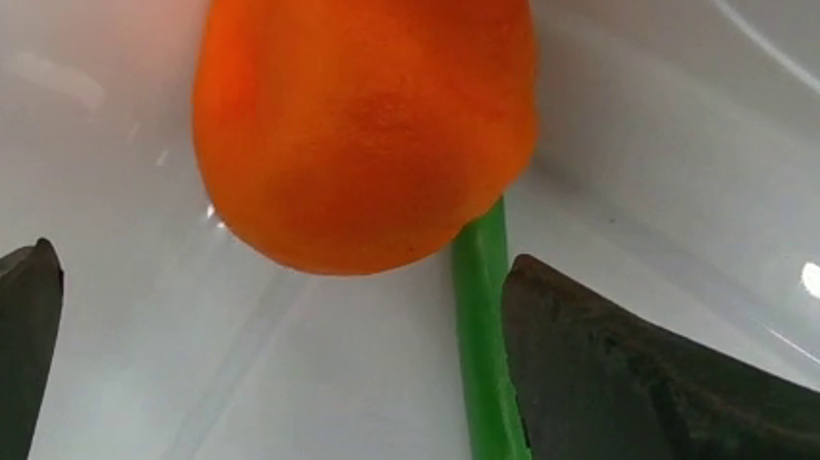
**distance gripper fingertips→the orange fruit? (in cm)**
4.4 cm.

